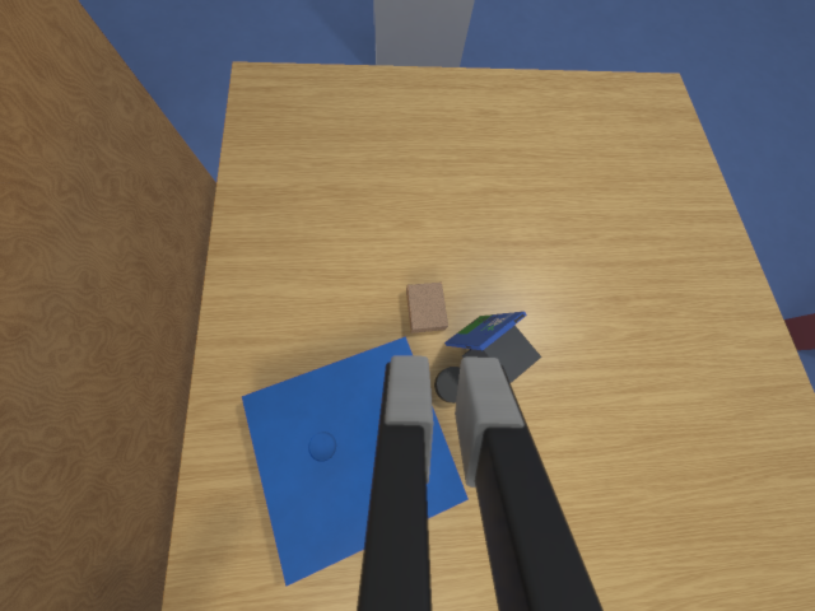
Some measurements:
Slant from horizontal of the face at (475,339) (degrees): 75
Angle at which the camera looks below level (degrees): 72
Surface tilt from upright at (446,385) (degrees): 90
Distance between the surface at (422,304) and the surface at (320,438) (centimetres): 18.4
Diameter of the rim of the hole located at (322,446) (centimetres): 2.8
